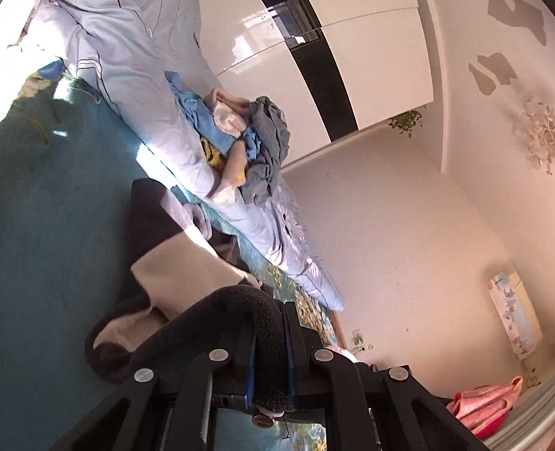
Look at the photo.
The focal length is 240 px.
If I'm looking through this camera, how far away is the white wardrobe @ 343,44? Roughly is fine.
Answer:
56 in
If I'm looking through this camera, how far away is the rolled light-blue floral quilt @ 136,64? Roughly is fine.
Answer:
11 in
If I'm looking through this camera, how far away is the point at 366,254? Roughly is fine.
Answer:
103 in
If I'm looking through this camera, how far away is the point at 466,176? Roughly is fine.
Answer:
88 in
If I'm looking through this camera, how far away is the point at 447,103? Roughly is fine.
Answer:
74 in
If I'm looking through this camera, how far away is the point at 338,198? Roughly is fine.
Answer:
126 in
